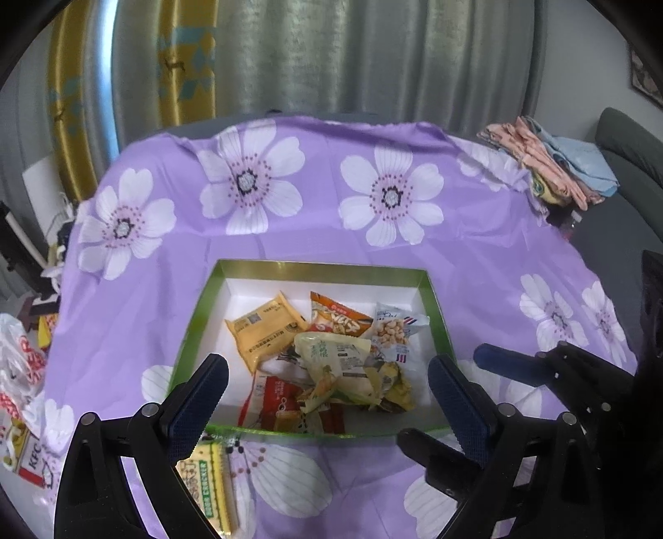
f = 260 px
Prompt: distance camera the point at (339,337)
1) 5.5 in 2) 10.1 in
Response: 2

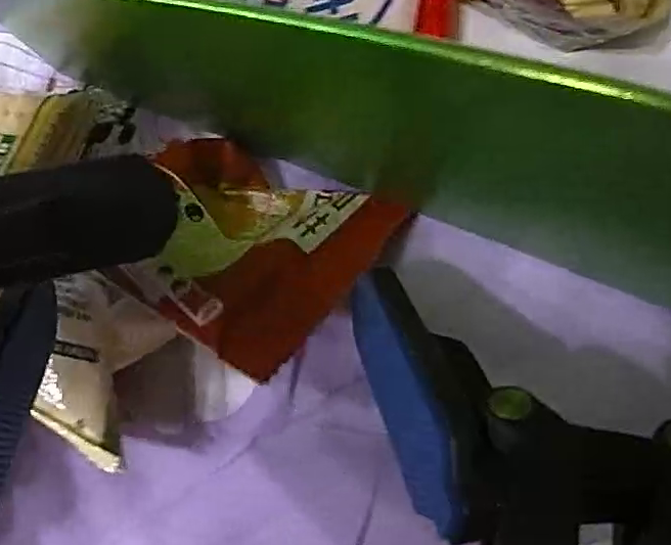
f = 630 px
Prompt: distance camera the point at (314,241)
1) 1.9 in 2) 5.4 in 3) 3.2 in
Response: 2

